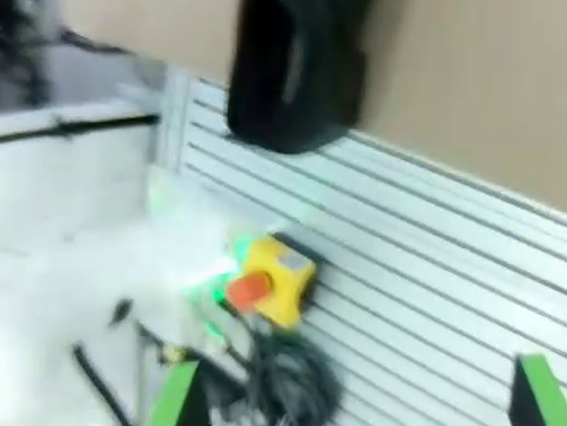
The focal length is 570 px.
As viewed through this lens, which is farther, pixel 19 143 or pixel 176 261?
pixel 19 143

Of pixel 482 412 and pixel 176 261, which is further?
pixel 176 261

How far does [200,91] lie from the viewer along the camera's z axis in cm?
73.4

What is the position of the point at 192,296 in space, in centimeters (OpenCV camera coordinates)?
(-11.2, 10.1, 69.0)

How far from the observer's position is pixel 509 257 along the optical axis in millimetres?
506

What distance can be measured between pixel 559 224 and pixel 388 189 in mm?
181

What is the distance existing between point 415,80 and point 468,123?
0.160ft

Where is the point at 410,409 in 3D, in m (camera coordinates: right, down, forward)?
(0.143, 0.227, 0.622)

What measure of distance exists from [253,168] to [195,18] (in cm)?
23.2

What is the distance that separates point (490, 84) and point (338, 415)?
0.494 metres

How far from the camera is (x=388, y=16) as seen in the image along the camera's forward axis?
382mm

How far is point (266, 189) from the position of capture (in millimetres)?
691

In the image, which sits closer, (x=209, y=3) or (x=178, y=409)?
(x=178, y=409)

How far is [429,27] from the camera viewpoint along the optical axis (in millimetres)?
365

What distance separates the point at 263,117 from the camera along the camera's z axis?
0.374m

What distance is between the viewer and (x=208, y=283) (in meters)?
0.697

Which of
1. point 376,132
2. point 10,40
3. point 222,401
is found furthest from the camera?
point 10,40

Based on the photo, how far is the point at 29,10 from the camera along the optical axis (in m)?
2.570

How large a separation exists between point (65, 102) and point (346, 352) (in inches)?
86.69

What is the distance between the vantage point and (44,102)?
8.528 feet

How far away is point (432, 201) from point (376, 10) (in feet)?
0.738

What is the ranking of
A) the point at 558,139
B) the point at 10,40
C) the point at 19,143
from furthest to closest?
the point at 10,40
the point at 19,143
the point at 558,139

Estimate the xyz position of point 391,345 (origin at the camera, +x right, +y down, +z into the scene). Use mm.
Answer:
(119, 148, 620)
